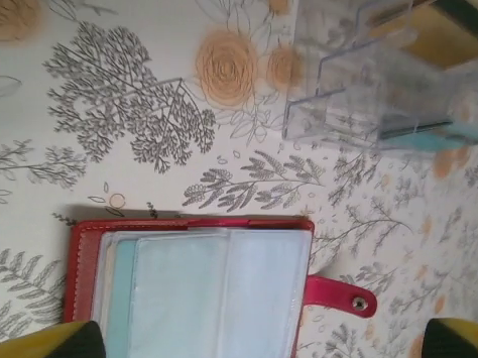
**Which side, right or left, should the arm veer to avoid clipping the teal card at (x=433, y=136)?**
Left.

**Suppose the teal card at (x=433, y=136) is to be moved into the wallet at (x=191, y=315)'s column of the photo. Is the needed shift toward the left?**
Yes.

**Which is nearer to bumping into the bottom border of the picture: the wallet at (x=191, y=315) or the teal card at (x=433, y=136)?**
The wallet.

**A horizontal line sweeps down the photo from the top edge. Which of the teal card at (x=433, y=136) or the wallet at (x=191, y=315) does it touch first?**
The teal card.

